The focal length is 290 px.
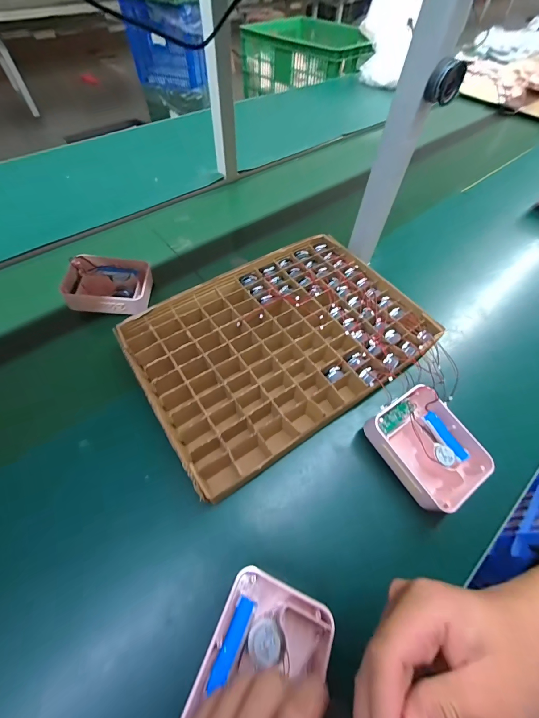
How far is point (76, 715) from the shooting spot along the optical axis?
384 millimetres

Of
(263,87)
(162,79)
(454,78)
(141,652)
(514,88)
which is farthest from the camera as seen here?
(162,79)

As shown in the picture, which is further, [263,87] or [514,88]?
[263,87]

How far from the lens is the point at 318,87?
1.309 m

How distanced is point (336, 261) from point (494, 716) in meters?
0.513

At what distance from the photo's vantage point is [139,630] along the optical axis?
0.478 metres

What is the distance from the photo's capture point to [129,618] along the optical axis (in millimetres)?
470

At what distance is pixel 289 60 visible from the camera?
133.6 centimetres

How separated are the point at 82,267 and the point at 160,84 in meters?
2.440

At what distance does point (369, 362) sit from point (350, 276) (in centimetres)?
17.3

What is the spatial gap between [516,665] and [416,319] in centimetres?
38.4

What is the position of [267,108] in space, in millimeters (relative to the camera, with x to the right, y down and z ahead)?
(-7, -1144, 1305)

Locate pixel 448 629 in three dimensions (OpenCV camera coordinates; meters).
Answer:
(0.103, 0.155, 0.164)

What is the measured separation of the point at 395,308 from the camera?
1.528 ft

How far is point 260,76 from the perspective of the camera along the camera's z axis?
4.911 feet

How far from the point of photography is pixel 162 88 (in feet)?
6.792

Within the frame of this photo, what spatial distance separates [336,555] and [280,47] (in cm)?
192.3

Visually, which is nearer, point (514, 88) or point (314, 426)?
point (314, 426)

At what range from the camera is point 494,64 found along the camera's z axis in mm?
1401

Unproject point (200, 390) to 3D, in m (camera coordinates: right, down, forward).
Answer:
(-0.096, 0.044, 0.395)

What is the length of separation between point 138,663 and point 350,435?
499 millimetres

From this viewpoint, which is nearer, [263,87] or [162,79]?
[263,87]

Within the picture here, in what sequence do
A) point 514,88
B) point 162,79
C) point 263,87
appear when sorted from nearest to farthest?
point 514,88
point 263,87
point 162,79
